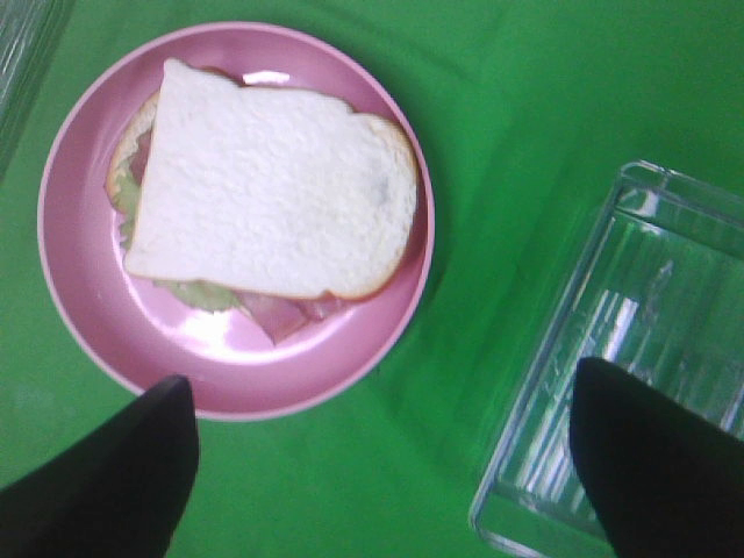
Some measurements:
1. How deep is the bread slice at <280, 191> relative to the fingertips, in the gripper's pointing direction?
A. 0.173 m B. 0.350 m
A.
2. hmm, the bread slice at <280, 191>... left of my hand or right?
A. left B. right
A.
